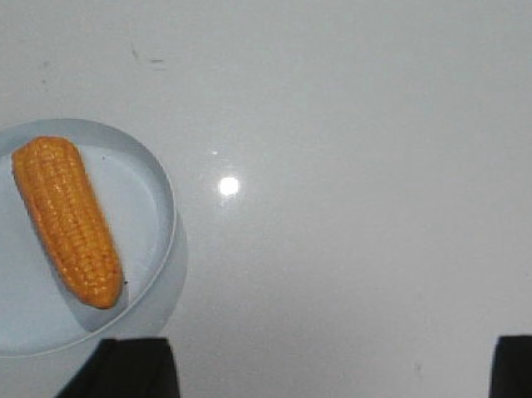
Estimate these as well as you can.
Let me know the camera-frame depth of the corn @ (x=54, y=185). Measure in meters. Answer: About 0.415m.
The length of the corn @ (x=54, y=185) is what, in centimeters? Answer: Maybe 12.9cm.
